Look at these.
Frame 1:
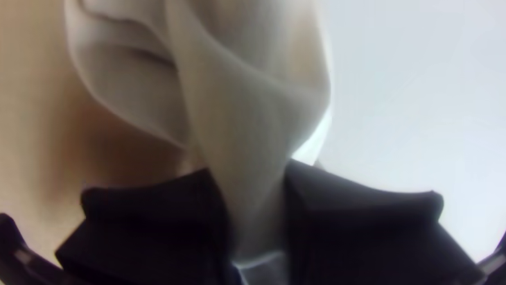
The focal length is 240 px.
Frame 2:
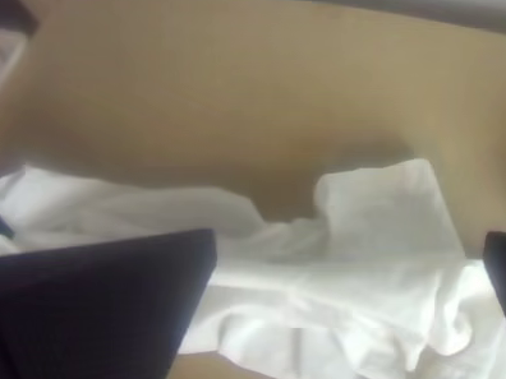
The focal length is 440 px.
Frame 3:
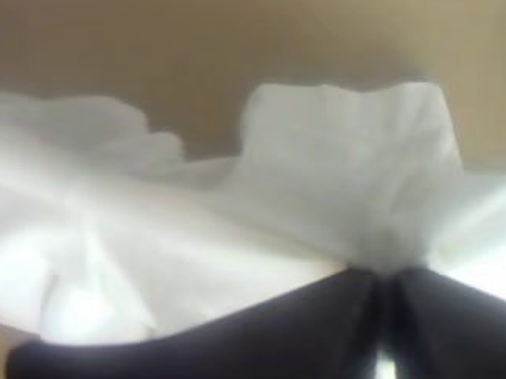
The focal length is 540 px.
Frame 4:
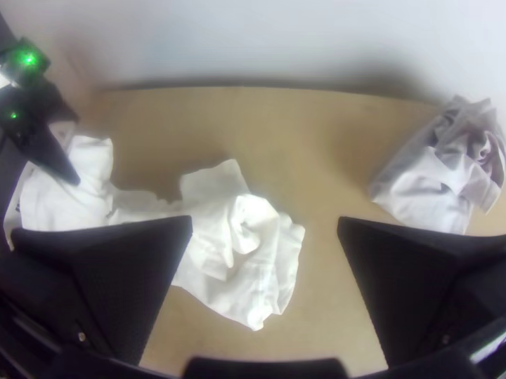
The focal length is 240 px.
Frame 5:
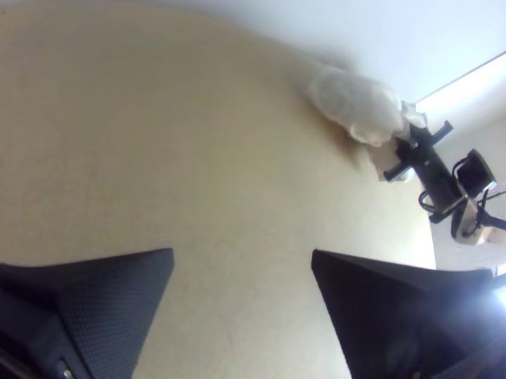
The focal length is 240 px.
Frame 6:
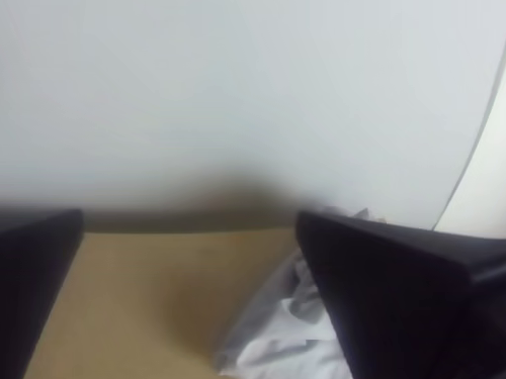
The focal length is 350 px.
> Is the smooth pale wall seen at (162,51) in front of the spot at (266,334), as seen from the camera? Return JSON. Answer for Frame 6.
{"result": false}
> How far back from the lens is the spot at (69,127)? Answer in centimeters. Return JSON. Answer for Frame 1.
{"result_cm": 12.2}
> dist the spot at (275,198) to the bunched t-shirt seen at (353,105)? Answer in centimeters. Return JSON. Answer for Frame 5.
{"result_cm": 23.3}
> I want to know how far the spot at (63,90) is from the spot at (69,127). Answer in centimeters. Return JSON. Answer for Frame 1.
{"result_cm": 2.4}
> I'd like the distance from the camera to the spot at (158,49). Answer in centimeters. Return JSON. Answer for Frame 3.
{"result_cm": 36.3}
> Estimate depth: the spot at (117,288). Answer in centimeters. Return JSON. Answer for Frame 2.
{"result_cm": 7.3}
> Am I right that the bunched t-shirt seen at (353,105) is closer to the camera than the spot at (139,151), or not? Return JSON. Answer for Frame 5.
{"result": false}
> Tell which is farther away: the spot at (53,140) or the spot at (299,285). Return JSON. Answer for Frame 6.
{"result": "spot at (53,140)"}
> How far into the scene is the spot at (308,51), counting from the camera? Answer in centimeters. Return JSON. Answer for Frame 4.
{"result_cm": 49.6}
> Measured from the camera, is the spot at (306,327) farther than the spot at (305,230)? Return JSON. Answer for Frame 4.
{"result": false}
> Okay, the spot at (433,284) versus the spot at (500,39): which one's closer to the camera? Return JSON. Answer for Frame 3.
{"result": "spot at (433,284)"}
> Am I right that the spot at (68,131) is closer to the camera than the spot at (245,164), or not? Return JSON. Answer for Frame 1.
{"result": false}
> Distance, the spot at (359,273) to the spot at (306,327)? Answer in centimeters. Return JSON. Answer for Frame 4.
{"result_cm": 25.2}
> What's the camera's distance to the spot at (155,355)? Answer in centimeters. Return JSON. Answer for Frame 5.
{"result_cm": 19.0}
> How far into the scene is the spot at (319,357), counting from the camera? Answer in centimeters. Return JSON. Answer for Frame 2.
{"result_cm": 35.4}
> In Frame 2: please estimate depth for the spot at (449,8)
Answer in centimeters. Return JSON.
{"result_cm": 54.9}
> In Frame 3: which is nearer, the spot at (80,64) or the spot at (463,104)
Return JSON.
{"result": "spot at (463,104)"}
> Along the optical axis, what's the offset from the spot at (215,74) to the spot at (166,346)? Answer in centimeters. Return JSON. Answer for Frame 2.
{"result_cm": -44.5}
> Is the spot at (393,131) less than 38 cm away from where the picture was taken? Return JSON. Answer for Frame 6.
{"result": false}
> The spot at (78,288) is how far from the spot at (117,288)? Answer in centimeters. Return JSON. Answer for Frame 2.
{"result_cm": 1.0}
